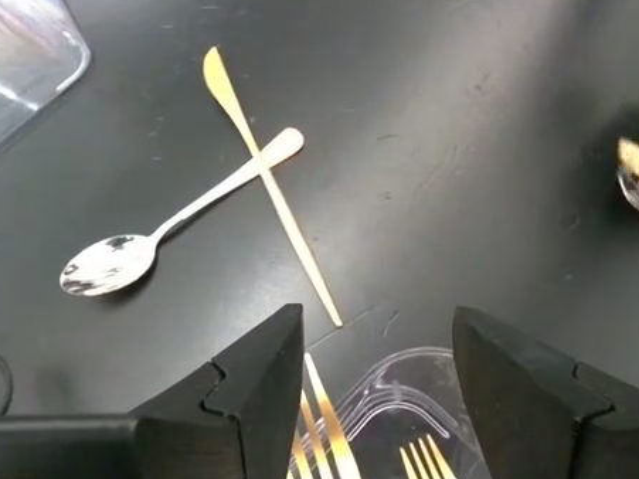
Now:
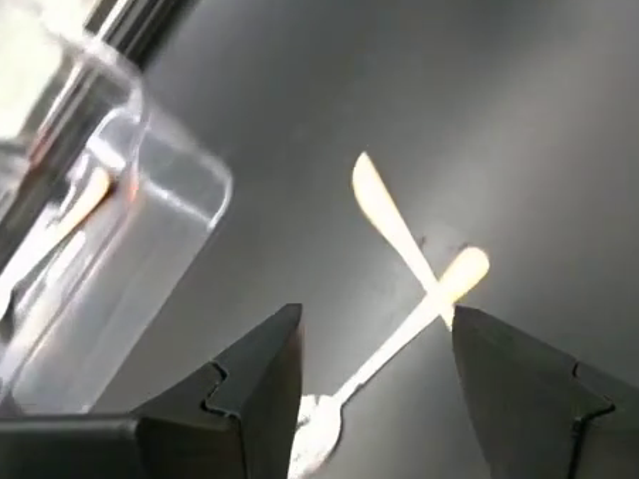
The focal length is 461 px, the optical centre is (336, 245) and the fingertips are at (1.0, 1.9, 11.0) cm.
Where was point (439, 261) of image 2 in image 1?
[265, 135]
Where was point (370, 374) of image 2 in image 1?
[193, 212]
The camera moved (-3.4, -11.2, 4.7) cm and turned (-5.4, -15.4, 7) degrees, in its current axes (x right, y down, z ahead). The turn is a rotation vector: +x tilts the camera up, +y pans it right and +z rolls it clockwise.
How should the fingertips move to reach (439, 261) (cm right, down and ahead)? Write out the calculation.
Match in image 1: (265, 135)
Lens distortion: small
Without the rotation = (265, 135) rotated by (5.4, 15.4, -7) degrees = (373, 91)
Parallax in y = 91 - 261 = -170 px
Pixels from centre = 91 - 245 = -154 px
Depth = (focal length * move down - pixels from centre * move ahead) / parallax = (461 * (-11.2) - (-154) * 4.7) / (-170) = (-5163.2 - (-723.8)) / (-170) = -4439.4 / (-170) = 26.1 cm
Right of the camera = (x - centre x) * depth / focal length = (439 - 336) * 26.1 / 461 = 5.8 cm
Down from the camera = (y - centre y) * depth / focal length = (261 - 245) * 26.1 / 461 = 0.9 cm
From the fingertips = (right, down, depth) - fingertips = (5.8, 0.9, 26.1) - (1.0, 1.9, 11.0) = (4.8, -1.0, 15.1) cm
Between the fingers? no
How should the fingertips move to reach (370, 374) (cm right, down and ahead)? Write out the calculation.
Match in image 1: (193, 212)
Lens distortion: small
Without the rotation = (193, 212) rotated by (5.4, 15.4, -7) degrees = (315, 180)
Parallax in y = 180 - 374 = -194 px
Pixels from centre = 180 - 245 = -65 px
Depth = (focal length * move down - pixels from centre * move ahead) / parallax = (461 * (-11.2) - (-65) * 4.7) / (-194) = (-5163.2 - (-305.5)) / (-194) = -4857.7 / (-194) = 25.0 cm
Right of the camera = (x - centre x) * depth / focal length = (370 - 336) * 25.0 / 461 = 1.8 cm
Down from the camera = (y - centre y) * depth / focal length = (374 - 245) * 25.0 / 461 = 7.0 cm
From the fingertips = (right, down, depth) - fingertips = (1.8, 7.0, 25.0) - (1.0, 1.9, 11.0) = (0.8, 5.1, 14.0) cm
Between the fingers? no
